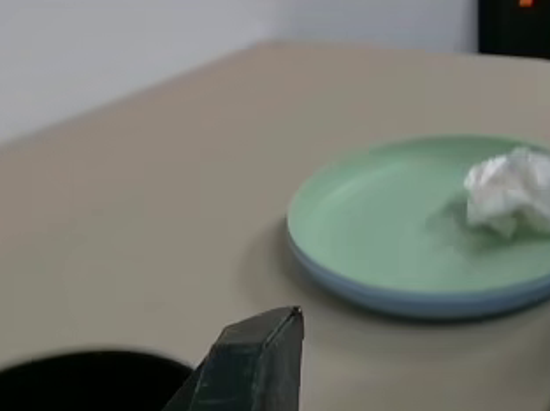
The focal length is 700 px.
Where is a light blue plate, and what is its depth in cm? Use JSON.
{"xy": [424, 302], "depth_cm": 35.1}
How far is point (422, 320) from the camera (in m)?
0.364
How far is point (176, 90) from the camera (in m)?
0.765
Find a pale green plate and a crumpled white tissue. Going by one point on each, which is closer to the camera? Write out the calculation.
Pale green plate: at (387, 211), depth ≈ 46.9 cm
Crumpled white tissue: at (526, 188), depth ≈ 38.4 cm
Depths: 38.4 < 46.9
Closer to the camera: crumpled white tissue
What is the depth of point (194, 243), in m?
0.457
